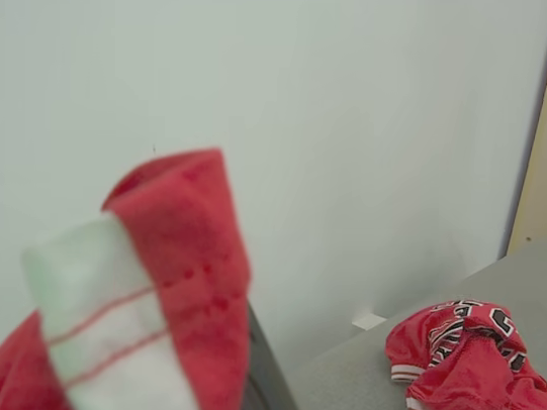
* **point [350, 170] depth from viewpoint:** 101.2 centimetres.
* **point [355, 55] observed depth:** 94.1 centimetres.
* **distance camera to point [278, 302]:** 94.0 centimetres.
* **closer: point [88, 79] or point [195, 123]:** Point [88, 79].
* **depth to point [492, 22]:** 130.7 centimetres.
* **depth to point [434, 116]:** 120.5 centimetres.
